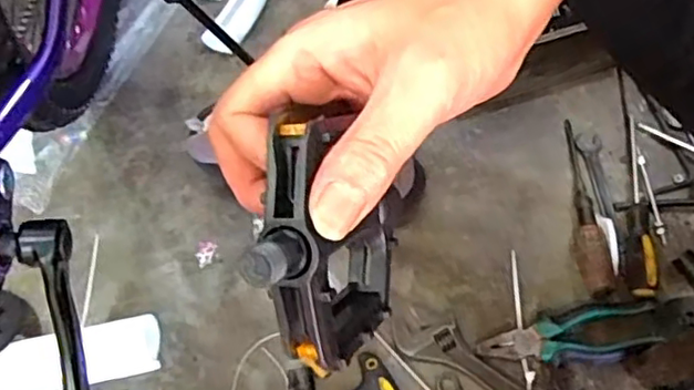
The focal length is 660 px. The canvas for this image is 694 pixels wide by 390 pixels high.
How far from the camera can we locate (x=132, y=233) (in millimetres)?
751

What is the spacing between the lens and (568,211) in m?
0.76

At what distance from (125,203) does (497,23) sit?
0.61 m

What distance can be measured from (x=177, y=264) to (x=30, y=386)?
185 mm

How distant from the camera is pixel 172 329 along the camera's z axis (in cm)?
71.7

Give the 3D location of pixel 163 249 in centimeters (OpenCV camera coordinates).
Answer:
(-20.7, 6.1, 74.8)

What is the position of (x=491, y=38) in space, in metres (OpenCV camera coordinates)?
(0.054, -0.059, 0.245)

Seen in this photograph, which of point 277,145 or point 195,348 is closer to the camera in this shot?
point 277,145

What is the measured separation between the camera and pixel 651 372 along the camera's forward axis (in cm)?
63.7

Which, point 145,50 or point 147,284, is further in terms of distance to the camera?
point 145,50

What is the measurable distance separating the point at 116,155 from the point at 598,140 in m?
0.58

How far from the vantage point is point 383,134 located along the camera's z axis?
0.22 meters

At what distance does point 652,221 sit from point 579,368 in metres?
0.19

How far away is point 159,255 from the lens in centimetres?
74.6

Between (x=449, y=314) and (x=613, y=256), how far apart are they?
188mm

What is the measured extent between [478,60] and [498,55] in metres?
0.01

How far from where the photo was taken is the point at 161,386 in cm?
69.6

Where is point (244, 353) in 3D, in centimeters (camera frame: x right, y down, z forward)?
(-10.8, 16.5, 70.0)

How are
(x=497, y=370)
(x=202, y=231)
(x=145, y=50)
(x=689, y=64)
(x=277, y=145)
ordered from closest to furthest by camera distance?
(x=277, y=145), (x=689, y=64), (x=497, y=370), (x=202, y=231), (x=145, y=50)

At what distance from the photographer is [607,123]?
80.0 cm

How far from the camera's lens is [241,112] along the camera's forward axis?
248mm

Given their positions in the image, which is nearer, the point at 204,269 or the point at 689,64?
the point at 689,64

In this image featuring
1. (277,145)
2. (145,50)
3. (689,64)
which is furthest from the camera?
(145,50)
